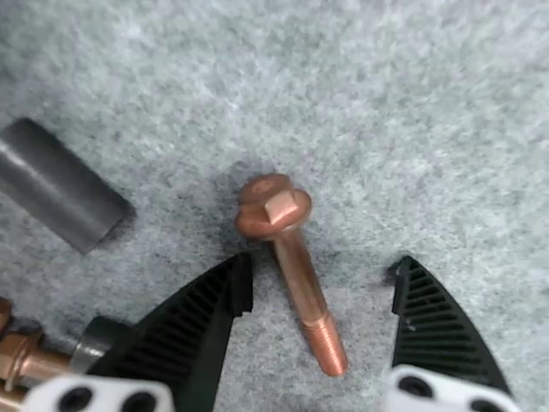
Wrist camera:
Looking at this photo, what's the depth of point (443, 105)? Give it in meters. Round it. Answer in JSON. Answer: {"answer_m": 0.09}
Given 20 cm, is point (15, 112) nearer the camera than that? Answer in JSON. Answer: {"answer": true}
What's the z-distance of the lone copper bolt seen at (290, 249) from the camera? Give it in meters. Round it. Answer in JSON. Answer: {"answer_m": 0.10}
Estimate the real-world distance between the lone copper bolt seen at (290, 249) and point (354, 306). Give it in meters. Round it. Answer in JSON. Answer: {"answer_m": 0.03}
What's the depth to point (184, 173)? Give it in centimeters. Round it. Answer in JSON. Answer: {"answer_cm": 11}
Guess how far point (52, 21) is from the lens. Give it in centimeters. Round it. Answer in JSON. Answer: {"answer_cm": 9}
